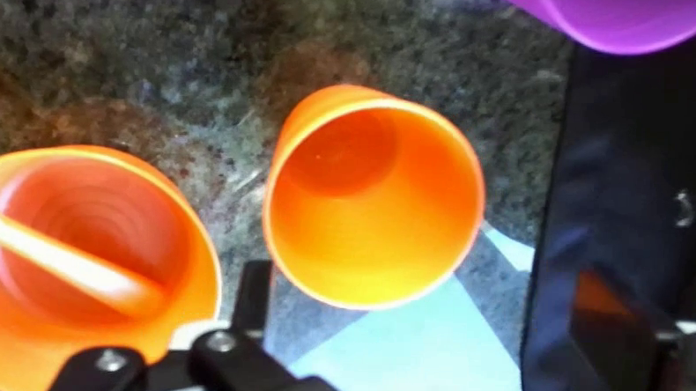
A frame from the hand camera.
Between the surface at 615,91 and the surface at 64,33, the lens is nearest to the surface at 64,33.
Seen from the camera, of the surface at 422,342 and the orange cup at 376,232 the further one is the surface at 422,342.
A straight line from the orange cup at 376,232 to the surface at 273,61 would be 8.7 centimeters long.
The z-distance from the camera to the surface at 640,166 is 32.7 centimeters.
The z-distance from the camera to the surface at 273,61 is 28.2 centimeters.
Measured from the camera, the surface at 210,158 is 29.3 centimeters away.
